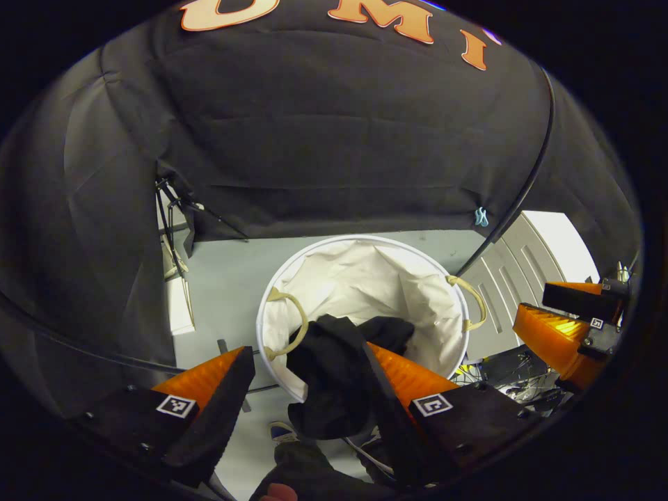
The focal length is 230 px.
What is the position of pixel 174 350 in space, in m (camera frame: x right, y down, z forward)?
(-0.596, 0.444, 0.608)

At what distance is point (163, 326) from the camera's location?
0.602m

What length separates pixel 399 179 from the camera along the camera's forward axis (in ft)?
2.597

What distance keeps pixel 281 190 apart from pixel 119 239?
0.597 meters

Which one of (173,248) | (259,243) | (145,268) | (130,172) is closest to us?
(130,172)

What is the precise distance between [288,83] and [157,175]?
0.560 metres

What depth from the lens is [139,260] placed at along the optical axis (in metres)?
0.529

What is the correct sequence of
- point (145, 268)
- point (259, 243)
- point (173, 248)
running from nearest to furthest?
point (145, 268) < point (173, 248) < point (259, 243)

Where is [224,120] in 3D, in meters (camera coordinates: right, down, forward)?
(-0.316, -0.455, 0.507)

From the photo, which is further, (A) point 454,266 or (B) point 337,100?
(A) point 454,266

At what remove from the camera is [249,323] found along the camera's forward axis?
0.722 meters

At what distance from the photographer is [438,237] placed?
3.624 feet

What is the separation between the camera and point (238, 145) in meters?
0.588

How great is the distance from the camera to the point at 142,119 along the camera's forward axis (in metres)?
0.363

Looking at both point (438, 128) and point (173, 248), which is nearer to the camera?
point (438, 128)

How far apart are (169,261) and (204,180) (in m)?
0.426

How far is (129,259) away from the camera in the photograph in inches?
18.58

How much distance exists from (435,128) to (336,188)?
450 millimetres

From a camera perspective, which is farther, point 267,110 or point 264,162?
point 264,162

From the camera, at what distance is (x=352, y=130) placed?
1.966 ft

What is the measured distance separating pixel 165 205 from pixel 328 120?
688 mm

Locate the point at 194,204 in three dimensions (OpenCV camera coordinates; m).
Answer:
(-0.543, -0.208, 0.734)

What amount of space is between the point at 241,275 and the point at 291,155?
0.567 m
